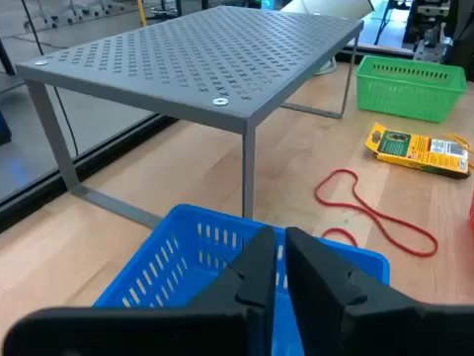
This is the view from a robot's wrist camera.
From the viewpoint of this photo, the blue basket seen at <191, 246> is 24.5 centimeters away.
The gripper-frame move from the fingertips to the green basket seen at <405, 88> is 20.9 centimeters to the right, 2.5 centimeters up and 37.9 centimeters forward.
To point straight at the blue basket seen at <191, 246>, the robot's hand shifts in its camera picture down.
